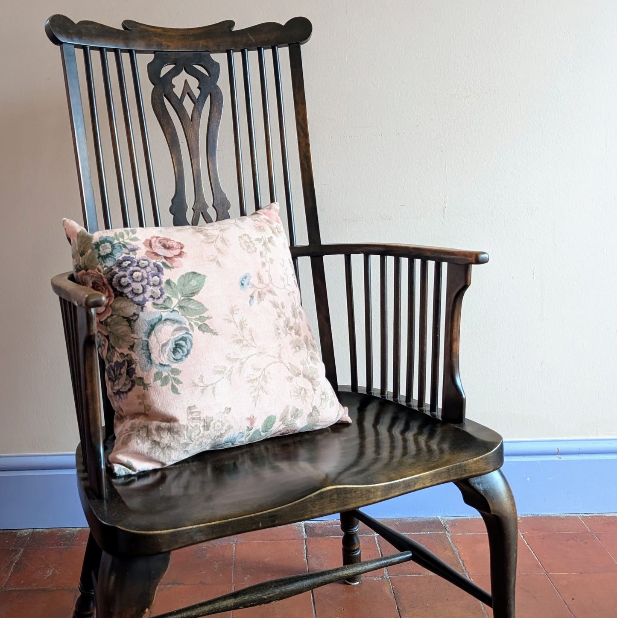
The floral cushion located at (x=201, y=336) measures 0.4 metres across.
